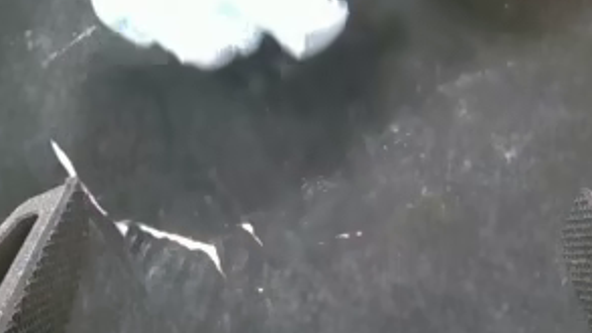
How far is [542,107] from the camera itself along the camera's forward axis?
0.931ft

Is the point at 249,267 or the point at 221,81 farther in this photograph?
the point at 221,81

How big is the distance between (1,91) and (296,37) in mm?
201

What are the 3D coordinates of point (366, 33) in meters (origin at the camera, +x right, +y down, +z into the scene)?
(0.035, -0.065, 0.334)

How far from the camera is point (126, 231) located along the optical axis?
300 millimetres

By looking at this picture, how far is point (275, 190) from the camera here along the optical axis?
293 millimetres

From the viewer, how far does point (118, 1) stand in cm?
26.1

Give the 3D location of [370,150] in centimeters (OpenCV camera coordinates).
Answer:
(3.3, -0.7, 29.4)

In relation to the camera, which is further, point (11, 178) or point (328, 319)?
point (11, 178)

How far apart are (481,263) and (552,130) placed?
6.8 centimetres

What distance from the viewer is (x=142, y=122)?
33.6cm

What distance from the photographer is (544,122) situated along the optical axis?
28.0cm

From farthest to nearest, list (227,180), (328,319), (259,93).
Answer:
(259,93)
(227,180)
(328,319)

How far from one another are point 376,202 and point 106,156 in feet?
0.460

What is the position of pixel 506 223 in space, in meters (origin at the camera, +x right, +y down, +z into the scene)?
(0.082, 0.022, 0.258)

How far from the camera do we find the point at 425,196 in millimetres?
273

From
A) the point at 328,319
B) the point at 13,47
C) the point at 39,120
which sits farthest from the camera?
the point at 13,47

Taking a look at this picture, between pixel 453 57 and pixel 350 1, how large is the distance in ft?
0.223

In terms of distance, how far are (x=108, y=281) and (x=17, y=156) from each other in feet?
0.336

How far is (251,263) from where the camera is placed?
275 millimetres

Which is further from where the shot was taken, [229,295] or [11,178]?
[11,178]

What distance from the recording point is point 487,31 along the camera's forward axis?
1.035 feet

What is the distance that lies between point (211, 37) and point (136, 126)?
0.090 m
